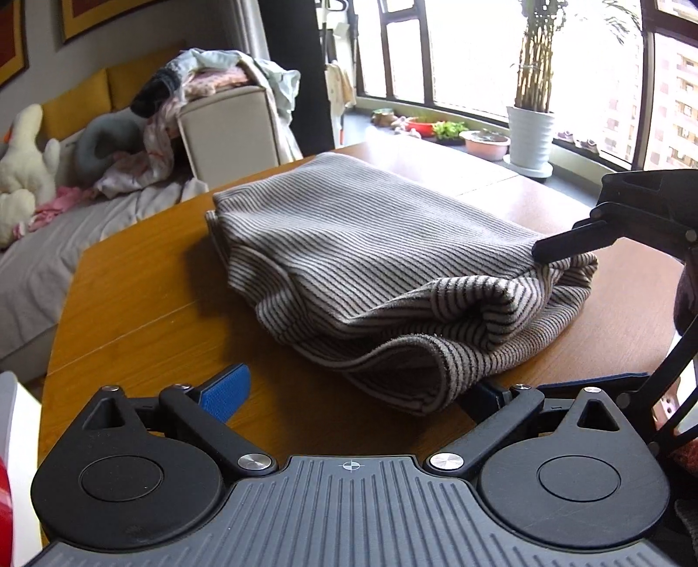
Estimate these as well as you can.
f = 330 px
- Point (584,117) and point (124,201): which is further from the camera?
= point (584,117)
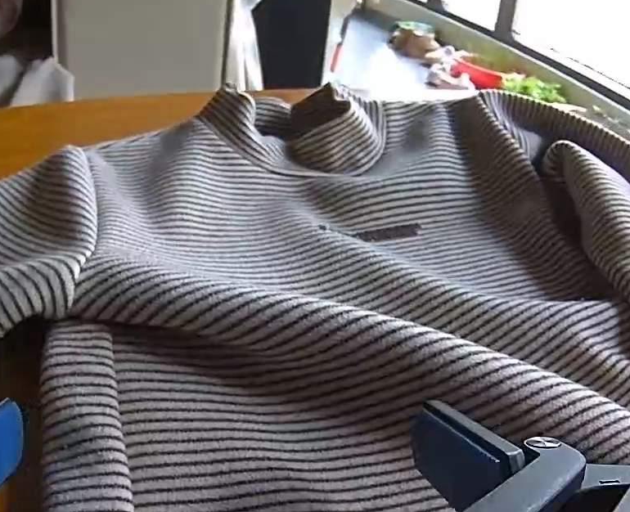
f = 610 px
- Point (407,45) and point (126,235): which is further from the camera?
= point (407,45)
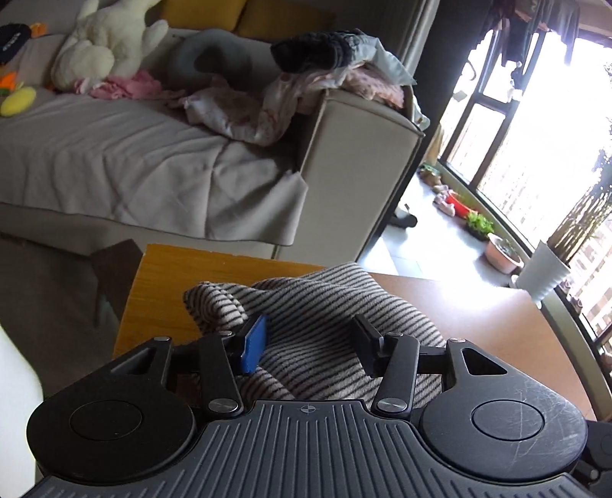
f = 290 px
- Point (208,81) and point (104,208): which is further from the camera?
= point (208,81)
